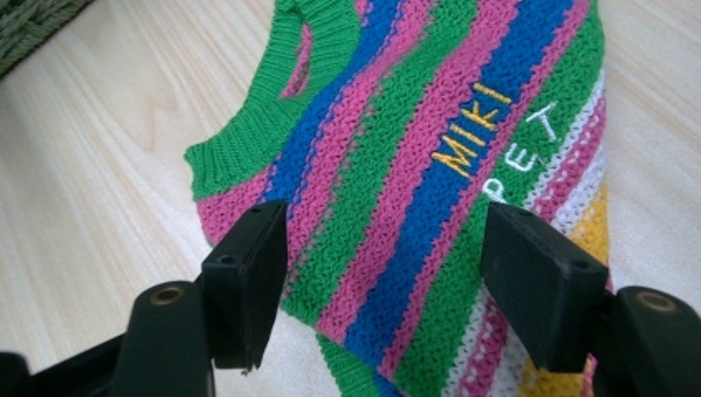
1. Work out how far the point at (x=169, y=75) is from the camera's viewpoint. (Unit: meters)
~0.180 meters.
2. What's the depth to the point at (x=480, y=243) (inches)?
~3.9 inches.
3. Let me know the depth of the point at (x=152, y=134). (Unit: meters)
~0.175 meters.
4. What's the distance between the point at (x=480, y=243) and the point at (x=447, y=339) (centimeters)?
~2.7 centimeters.
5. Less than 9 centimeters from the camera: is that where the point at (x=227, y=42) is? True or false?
False.
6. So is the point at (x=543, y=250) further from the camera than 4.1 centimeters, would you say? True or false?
True.
